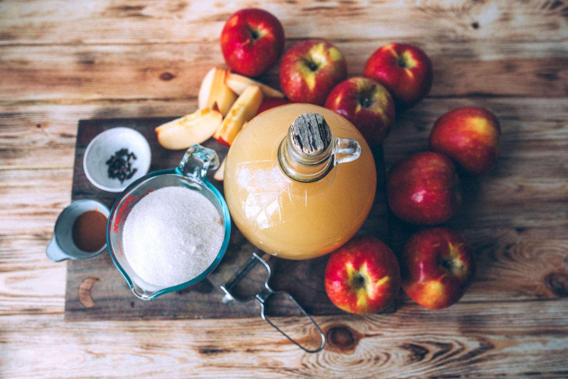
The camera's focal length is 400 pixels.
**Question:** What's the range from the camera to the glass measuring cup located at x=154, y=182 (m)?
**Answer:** 0.426 m.

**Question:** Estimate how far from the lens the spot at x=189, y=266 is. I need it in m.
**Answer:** 0.394 m.

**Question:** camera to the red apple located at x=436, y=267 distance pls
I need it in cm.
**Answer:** 42.3 cm.

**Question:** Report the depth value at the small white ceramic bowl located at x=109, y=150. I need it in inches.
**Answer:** 18.9 in.

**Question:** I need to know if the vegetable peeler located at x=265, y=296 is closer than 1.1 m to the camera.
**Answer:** Yes.

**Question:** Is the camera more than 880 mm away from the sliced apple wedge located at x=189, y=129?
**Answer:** No.

